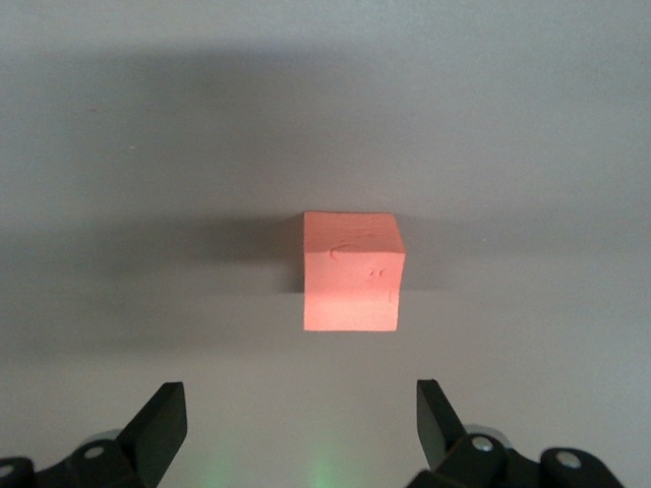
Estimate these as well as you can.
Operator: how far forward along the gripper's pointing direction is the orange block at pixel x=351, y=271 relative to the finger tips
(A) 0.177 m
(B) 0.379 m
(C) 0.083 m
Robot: C
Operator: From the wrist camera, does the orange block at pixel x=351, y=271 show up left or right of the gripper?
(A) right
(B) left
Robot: A
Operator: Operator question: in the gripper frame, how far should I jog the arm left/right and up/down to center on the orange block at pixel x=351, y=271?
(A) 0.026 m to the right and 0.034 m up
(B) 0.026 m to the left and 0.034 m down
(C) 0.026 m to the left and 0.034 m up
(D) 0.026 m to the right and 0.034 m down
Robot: A
